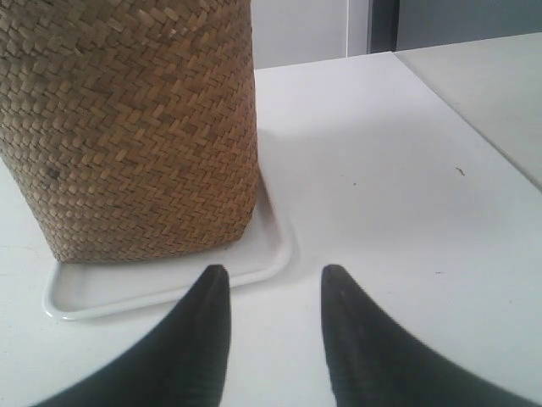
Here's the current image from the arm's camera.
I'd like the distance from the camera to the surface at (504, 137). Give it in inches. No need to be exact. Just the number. 16
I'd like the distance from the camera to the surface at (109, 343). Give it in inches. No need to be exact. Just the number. 10
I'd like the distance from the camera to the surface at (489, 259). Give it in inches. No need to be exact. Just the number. 11
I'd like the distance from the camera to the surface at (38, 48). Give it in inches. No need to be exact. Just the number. 8
